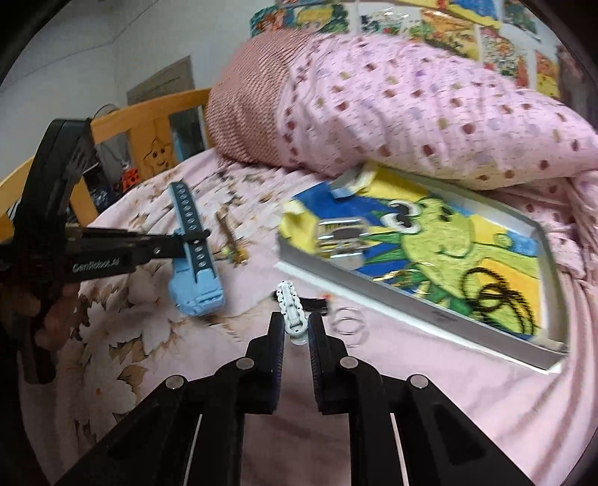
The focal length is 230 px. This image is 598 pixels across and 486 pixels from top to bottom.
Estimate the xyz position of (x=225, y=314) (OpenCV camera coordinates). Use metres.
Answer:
(-0.066, 0.051, 0.206)

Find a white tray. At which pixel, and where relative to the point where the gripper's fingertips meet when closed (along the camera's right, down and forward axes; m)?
(411, 299), offset (0.095, -0.004, 0.041)

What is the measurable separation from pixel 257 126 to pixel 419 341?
1.397ft

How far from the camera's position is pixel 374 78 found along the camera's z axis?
0.887 ft

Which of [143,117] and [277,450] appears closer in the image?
[277,450]

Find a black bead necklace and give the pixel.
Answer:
(493, 295)

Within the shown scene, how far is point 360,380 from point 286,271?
185 mm

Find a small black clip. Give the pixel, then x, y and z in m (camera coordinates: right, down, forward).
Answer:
(318, 303), at (0.021, 0.039, 0.207)

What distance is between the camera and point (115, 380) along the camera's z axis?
5.60 inches

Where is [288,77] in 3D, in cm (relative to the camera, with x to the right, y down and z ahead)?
(-1.2, -33.4, 32.1)

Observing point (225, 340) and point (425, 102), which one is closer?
point (225, 340)

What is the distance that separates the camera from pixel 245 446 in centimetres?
11.6

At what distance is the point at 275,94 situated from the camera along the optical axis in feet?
1.095

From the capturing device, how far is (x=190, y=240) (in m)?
0.157

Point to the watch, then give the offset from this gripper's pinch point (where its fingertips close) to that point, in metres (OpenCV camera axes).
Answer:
[194,262], offset (-0.076, -0.035, 0.030)

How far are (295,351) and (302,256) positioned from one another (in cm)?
9.3

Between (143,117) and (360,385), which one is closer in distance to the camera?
(360,385)

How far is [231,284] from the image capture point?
9.23 inches

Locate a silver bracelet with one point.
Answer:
(342, 236)

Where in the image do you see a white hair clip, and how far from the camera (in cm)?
[292, 307], 13.3 cm

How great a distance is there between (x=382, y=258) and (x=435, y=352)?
12.0 centimetres

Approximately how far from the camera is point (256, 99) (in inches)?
13.83

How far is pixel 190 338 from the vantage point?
0.184 m
